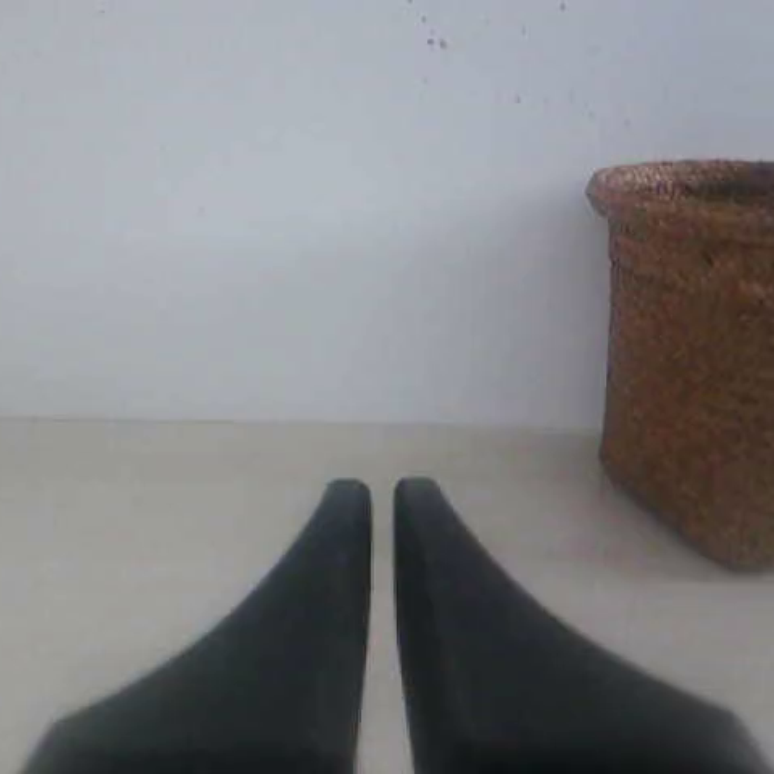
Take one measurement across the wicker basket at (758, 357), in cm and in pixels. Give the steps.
Physical size ~ 30.7 cm
Edge pixels: (745, 162), (745, 568)
Apparent size = 568 - 162 = 406 px
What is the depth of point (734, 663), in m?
0.443
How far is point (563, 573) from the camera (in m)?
0.517
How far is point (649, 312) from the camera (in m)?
0.507
